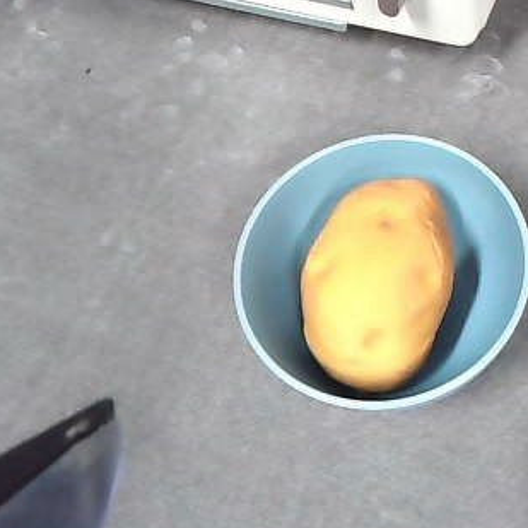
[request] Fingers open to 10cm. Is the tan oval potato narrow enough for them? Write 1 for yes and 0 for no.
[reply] 1
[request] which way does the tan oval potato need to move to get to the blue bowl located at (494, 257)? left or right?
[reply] Right
